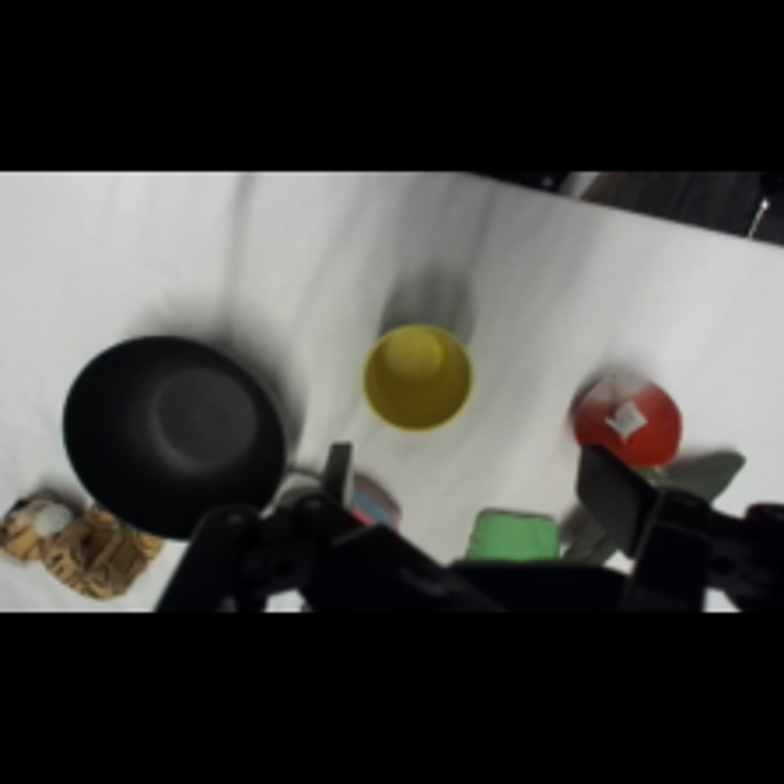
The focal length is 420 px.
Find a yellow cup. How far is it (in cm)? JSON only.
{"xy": [418, 379], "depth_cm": 37.7}
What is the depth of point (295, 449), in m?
0.403
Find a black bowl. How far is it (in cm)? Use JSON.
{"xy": [176, 432], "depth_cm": 39.3}
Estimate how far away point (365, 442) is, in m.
0.402
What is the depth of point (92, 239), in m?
0.348
